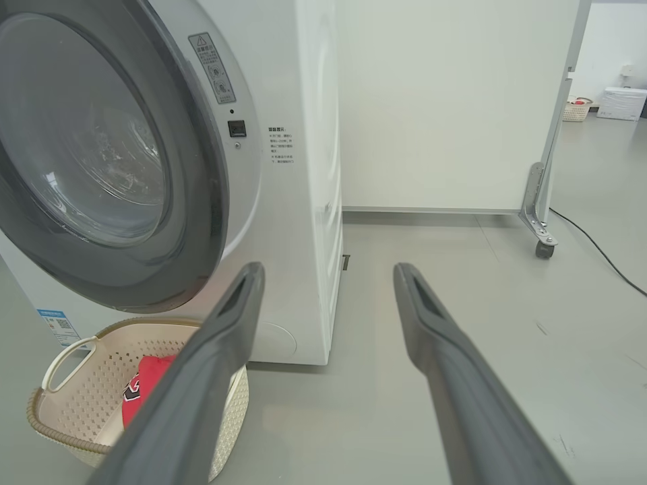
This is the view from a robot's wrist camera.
| the spot at pixel (32, 438) compared to the spot at pixel (630, 117), nearer | spot at pixel (32, 438) |
| which nearer the spot at pixel (60, 186) or the spot at pixel (253, 42) | spot at pixel (253, 42) |
| sensor-to-spot at pixel (323, 188) distance (m) | 0.511 |
| the spot at pixel (251, 446) compared to the spot at pixel (453, 185), nearer | spot at pixel (251, 446) |
